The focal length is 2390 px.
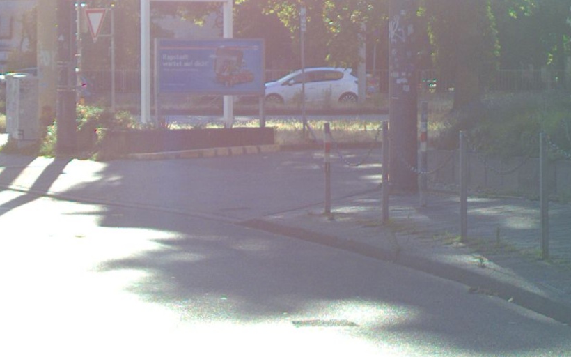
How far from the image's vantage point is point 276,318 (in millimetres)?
15170

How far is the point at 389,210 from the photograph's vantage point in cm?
2558

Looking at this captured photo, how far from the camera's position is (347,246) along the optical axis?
2187 centimetres

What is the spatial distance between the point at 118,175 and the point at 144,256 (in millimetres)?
15034

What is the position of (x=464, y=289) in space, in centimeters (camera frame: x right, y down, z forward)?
(131, 81, 1749)

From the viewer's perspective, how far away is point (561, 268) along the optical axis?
17.9m

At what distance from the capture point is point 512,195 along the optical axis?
2678cm

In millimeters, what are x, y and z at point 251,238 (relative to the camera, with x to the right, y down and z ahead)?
(-320, 568, 22805)

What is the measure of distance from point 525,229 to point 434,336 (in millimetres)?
7867

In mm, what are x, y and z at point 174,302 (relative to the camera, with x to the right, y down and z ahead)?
(-758, 836, 16395)

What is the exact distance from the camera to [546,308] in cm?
1568

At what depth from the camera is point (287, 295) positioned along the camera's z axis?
55.1 feet

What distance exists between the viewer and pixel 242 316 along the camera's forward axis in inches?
599

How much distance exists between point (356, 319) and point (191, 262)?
4.64 meters

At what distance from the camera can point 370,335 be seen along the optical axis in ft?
47.3
